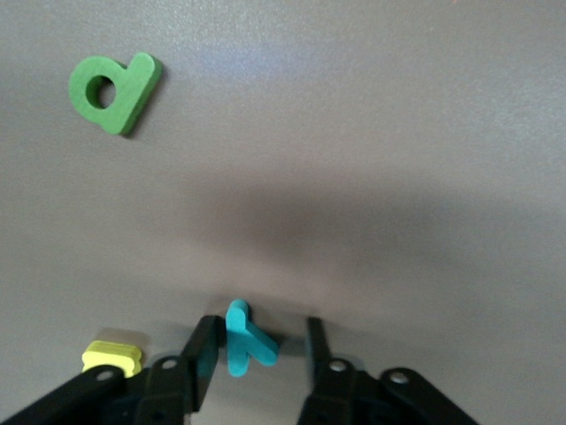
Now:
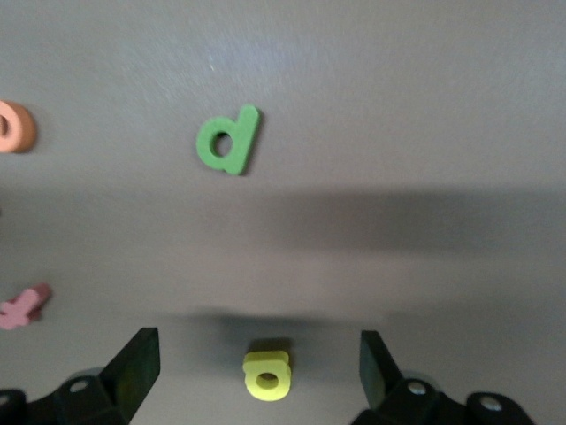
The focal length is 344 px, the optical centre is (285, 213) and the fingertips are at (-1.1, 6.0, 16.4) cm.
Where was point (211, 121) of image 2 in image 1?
[94, 60]
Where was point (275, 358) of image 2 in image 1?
[122, 354]
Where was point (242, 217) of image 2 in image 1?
[116, 187]
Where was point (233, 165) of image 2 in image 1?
[113, 122]
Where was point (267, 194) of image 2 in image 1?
[155, 166]
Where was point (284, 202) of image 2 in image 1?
[177, 179]
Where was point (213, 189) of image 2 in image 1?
[82, 146]
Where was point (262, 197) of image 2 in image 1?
[147, 169]
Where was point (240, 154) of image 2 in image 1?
[123, 111]
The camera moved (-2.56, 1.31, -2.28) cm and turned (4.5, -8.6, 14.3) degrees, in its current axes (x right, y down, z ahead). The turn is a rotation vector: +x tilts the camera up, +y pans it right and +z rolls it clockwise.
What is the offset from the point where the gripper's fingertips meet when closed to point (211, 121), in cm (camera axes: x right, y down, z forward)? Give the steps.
Same point in image 1: (94, 60)
Lens distortion: small
With the camera's turn undone = (94, 60) rotated by (-4.5, 8.6, -14.3) degrees = (135, 141)
Shift in x = 135 - 211 = -76 px
Pixels from centre = 135 - 285 = -150 px
Depth = (focal length × move right - pixels from centre × move ahead) / shift = (344 × (-2.56) - (-150) × (-2.28)) / (-76) = (-880.64 - 342) / (-76) = -1222.64 / (-76) = 16.1 cm
Right of the camera = (x - centre x) × depth / focal length = (211 - 285) × 16.1 / 344 = -3.5 cm
Down from the camera = (y - centre y) × depth / focal length = (121 - 213) × 16.1 / 344 = -4.3 cm
Offset = (right, down, depth) - fingertips = (-3.5, -4.3, 16.1) - (-1.1, 6.0, 16.4) = (-2.4, -10.3, -0.3) cm
Between the fingers? no
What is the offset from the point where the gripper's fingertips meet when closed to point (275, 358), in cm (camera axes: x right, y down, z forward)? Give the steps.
Same point in image 1: (122, 354)
Lens distortion: small
With the camera's turn undone = (122, 354) rotated by (-4.5, 8.6, -14.3) degrees = (218, 408)
Shift in x = 218 - 275 = -57 px
Pixels from centre = 218 - 285 = -67 px
Depth = (focal length × move right - pixels from centre × move ahead) / shift = (344 × (-2.56) - (-67) × (-2.28)) / (-57) = (-880.64 - 152.76) / (-57) = -1033.4 / (-57) = 18.1 cm
Right of the camera = (x - centre x) × depth / focal length = (275 - 285) × 18.1 / 344 = -0.5 cm
Down from the camera = (y - centre y) × depth / focal length = (358 - 213) × 18.1 / 344 = 7.6 cm
Offset = (right, down, depth) - fingertips = (-0.5, 7.6, 18.1) - (-1.1, 6.0, 16.4) = (0.6, 1.6, 1.7) cm
Between the fingers? no
